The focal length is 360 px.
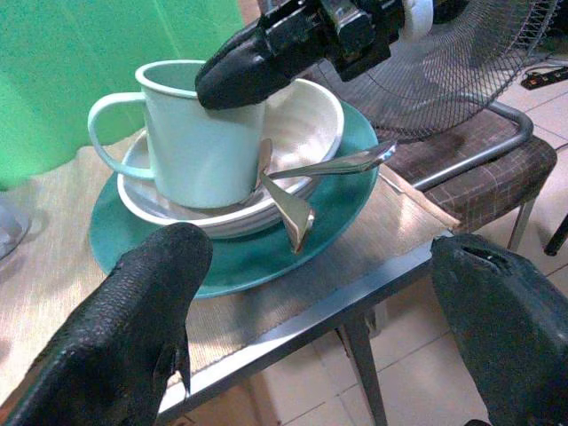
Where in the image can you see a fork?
(345, 161)

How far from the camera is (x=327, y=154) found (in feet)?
0.683

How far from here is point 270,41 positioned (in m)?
0.150

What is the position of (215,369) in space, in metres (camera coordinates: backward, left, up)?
(-0.206, 0.041, -0.089)

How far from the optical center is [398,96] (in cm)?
59.5

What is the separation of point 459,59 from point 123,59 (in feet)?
1.579

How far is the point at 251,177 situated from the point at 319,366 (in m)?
0.681

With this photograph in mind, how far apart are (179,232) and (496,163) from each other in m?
0.650

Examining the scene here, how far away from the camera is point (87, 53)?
35.1 cm

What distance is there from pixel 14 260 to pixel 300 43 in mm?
305

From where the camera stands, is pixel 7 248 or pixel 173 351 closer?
pixel 173 351

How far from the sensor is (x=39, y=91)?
1.155ft

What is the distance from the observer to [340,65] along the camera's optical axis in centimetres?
15.1

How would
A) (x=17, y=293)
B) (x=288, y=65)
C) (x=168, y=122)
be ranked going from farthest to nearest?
(x=17, y=293) > (x=168, y=122) > (x=288, y=65)

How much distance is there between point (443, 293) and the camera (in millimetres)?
92

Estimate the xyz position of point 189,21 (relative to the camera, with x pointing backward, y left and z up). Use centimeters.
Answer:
(-37.3, 10.2, 20.1)

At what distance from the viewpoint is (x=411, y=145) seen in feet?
2.131

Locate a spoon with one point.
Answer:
(293,209)
